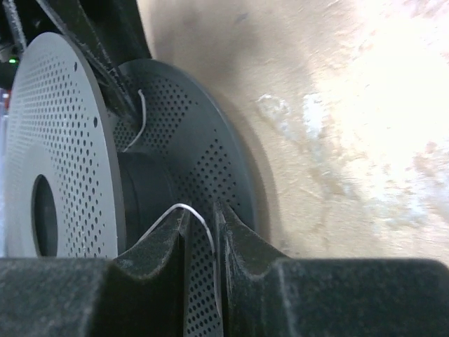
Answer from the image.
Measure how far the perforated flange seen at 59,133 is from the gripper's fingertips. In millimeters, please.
About 78mm straight-line.

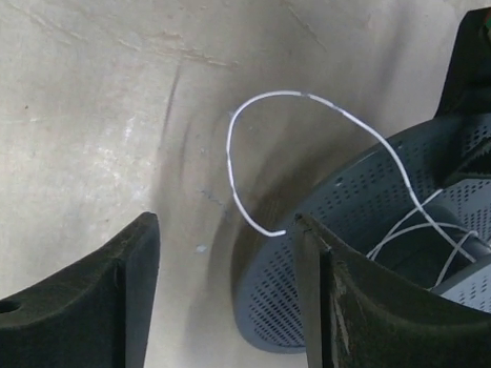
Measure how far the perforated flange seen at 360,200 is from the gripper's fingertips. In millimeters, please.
About 87mm straight-line.

